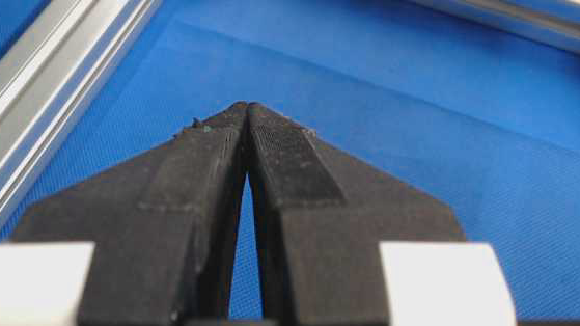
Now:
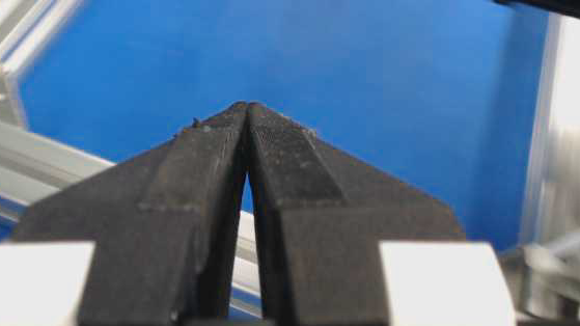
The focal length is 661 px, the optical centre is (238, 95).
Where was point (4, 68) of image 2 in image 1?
out of view
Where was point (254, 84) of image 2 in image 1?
out of view
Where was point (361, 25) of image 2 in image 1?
hidden
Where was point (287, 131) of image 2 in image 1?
on the gripper
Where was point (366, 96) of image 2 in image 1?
out of view
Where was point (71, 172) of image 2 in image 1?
out of view
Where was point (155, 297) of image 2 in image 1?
on the gripper
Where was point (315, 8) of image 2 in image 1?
hidden
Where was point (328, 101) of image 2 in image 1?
out of view
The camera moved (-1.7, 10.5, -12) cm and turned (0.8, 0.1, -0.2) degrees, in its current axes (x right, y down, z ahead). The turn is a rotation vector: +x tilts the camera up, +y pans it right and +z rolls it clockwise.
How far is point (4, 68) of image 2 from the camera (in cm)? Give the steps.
Same point in image 1: out of view, so can't triangulate
Estimated depth ≈ 31.8 cm
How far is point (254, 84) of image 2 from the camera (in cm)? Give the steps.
Same point in image 1: out of view, so can't triangulate
Estimated depth ≈ 31.9 cm
